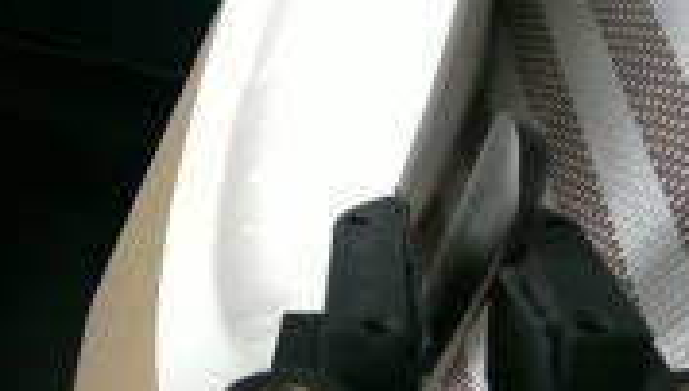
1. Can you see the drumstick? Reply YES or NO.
NO
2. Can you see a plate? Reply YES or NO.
YES
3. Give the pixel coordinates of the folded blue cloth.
This photo doesn't show any folded blue cloth.
